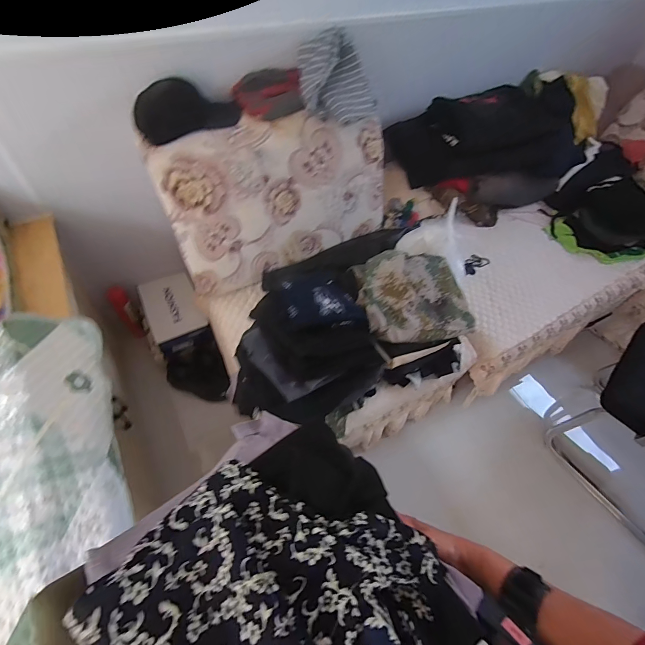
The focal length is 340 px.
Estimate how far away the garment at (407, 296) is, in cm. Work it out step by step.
Edges: (358, 301), (467, 301)
Real size ≈ 29.1 cm
Size in the image = 467 - 358 = 109 px
Distance from the camera = focal length · real size / size in the image = 340 · 29.1 / 109 = 90.8 cm
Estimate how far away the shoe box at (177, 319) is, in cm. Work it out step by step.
Edges: (159, 278), (186, 346)
Real size ≈ 28.3 cm
Size in the image = √((186 - 159)² + (346 - 278)²) = 73 px
Distance from the camera = focal length · real size / size in the image = 340 · 28.3 / 73 = 131.8 cm
